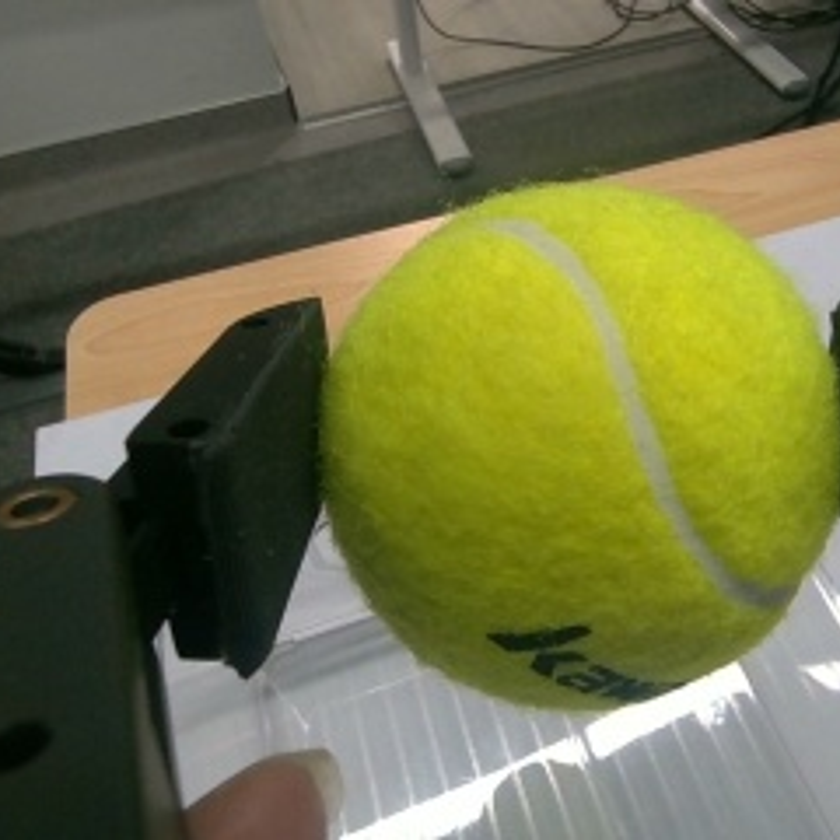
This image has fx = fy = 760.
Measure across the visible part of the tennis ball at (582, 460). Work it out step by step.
True size ≈ 5.3 cm
Opposite edges: (582, 187), (582, 705)
Size in the image = 705 - 187 = 518 px
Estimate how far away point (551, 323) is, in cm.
6.7
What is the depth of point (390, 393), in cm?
7.3
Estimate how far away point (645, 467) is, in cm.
6.6
